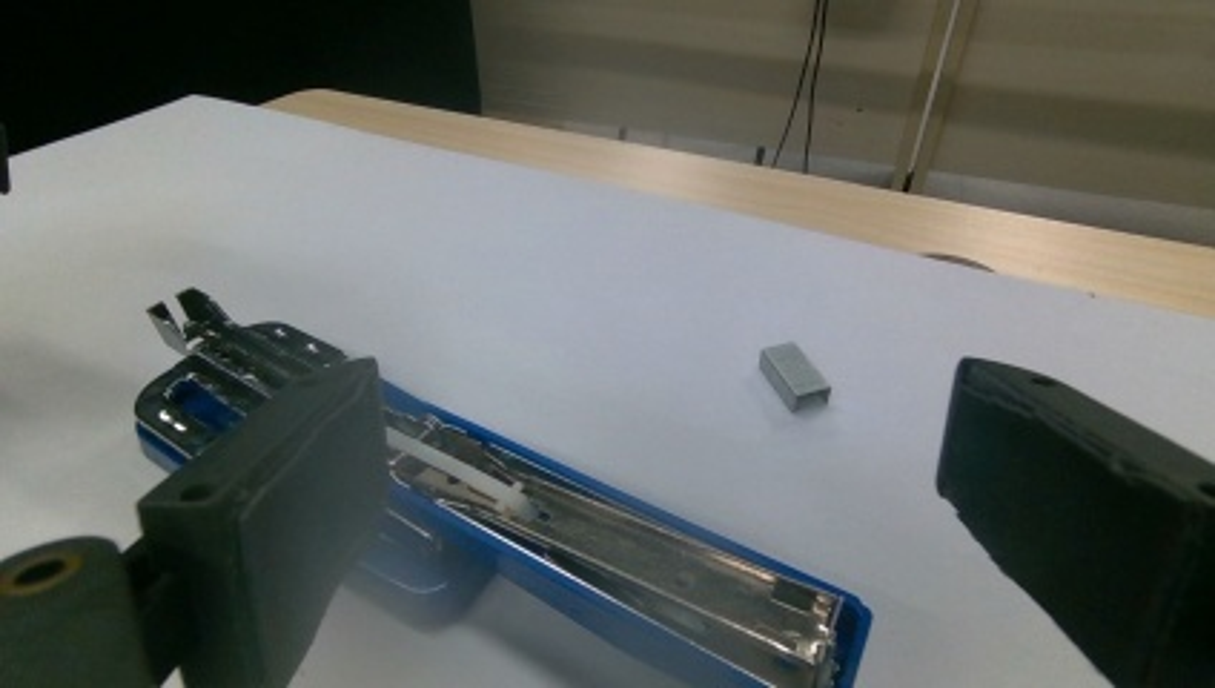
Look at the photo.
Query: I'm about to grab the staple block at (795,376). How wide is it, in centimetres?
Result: 1.5 centimetres
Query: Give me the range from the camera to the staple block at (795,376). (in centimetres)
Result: 19.9 centimetres
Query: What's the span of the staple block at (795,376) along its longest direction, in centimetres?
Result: 2.5 centimetres
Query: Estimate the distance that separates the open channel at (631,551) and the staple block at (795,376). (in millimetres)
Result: 99 millimetres
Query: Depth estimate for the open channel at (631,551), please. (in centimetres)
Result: 12.2 centimetres
